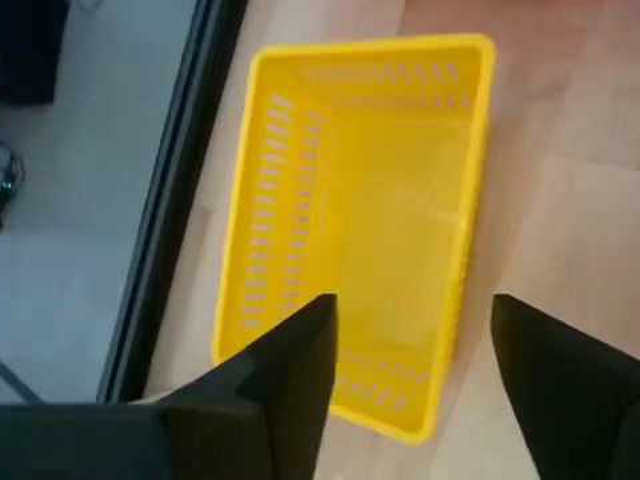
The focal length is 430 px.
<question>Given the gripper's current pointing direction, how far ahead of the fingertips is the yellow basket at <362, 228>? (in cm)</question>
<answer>12.5cm</answer>
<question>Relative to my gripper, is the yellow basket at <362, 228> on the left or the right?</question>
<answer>Left</answer>
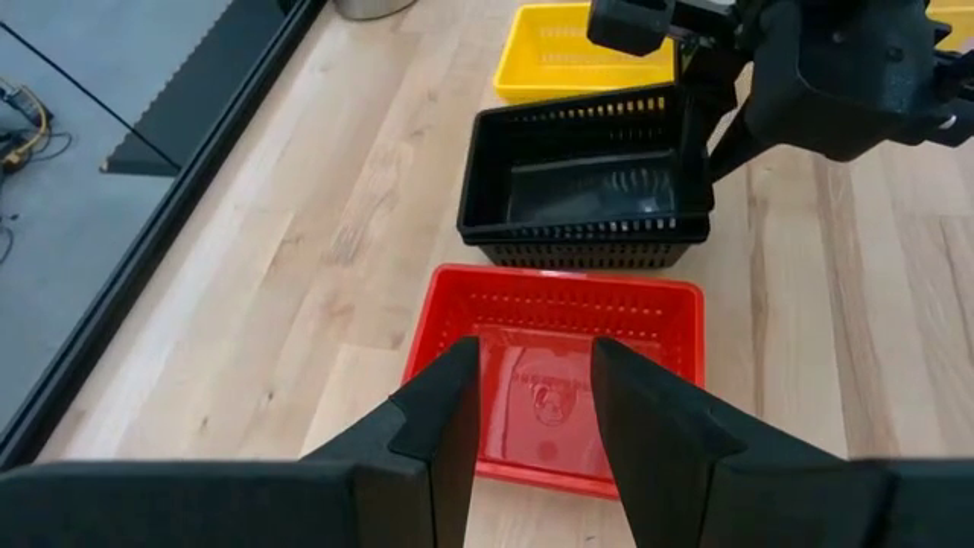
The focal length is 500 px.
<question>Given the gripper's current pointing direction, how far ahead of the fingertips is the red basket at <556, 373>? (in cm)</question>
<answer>17.9cm</answer>
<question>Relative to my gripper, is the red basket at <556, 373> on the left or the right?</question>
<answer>Right</answer>
